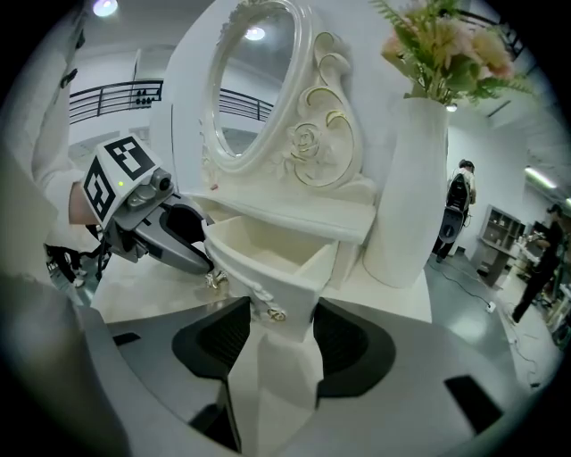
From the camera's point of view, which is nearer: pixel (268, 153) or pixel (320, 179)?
Pixel (320, 179), by the look of it.

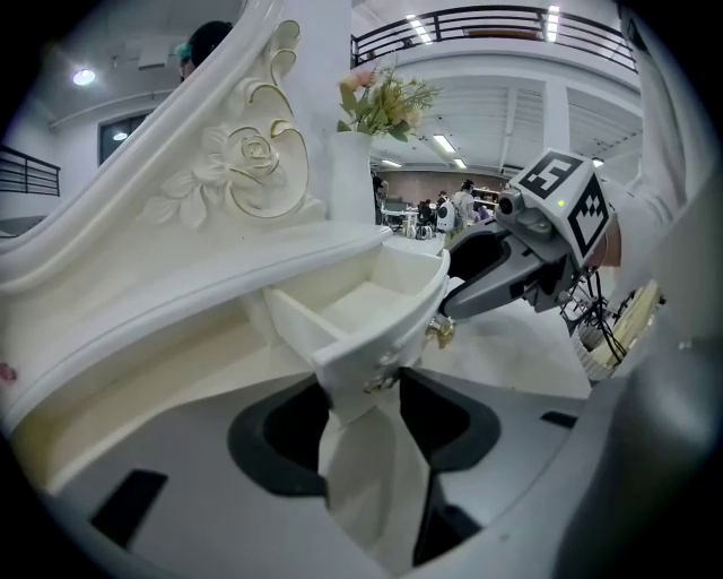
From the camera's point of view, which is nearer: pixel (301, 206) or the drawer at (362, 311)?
The drawer at (362, 311), by the look of it.

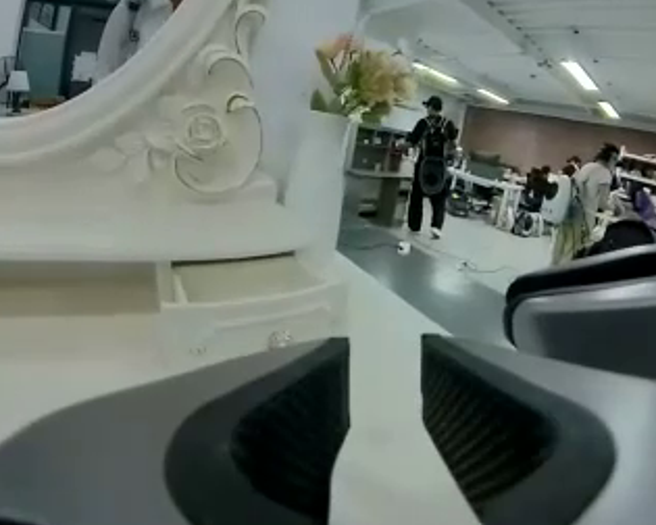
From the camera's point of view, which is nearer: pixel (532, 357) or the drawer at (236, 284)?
Pixel (532, 357), by the look of it.

